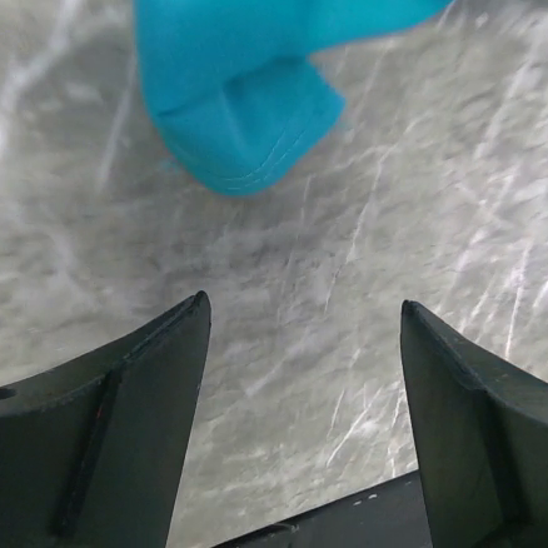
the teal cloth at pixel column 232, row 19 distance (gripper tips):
8.7cm.
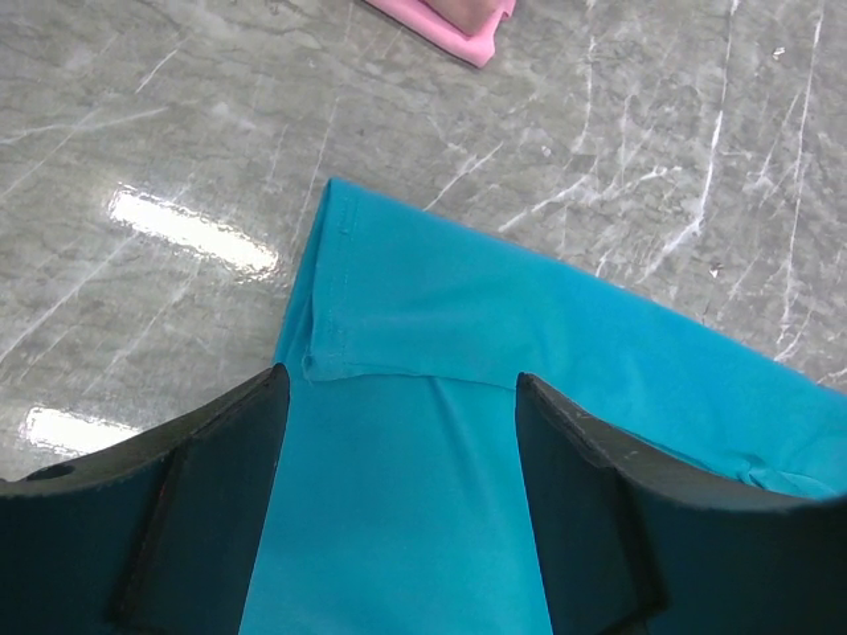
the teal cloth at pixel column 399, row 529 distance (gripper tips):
19.7cm.
